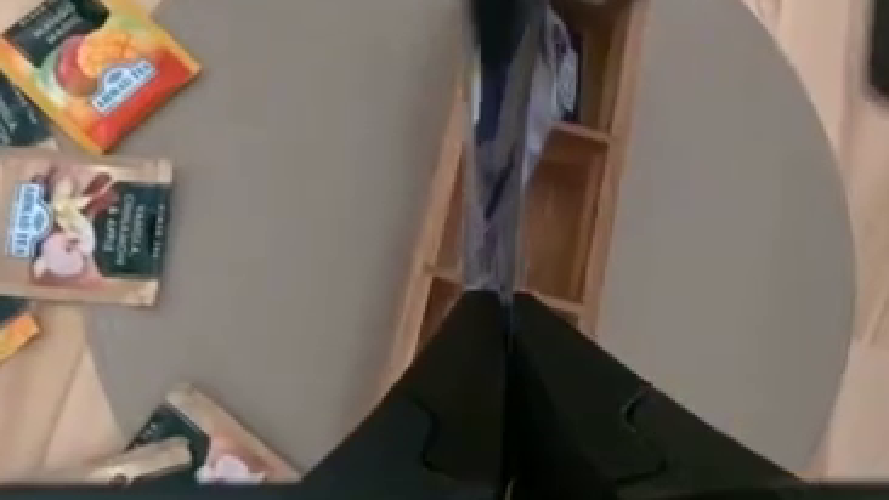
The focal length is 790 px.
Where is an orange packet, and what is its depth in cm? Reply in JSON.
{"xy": [86, 54], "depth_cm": 36.6}
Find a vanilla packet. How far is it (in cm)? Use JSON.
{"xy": [78, 205], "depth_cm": 34.5}
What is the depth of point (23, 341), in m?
0.330
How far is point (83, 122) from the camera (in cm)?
35.8
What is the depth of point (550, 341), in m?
0.088
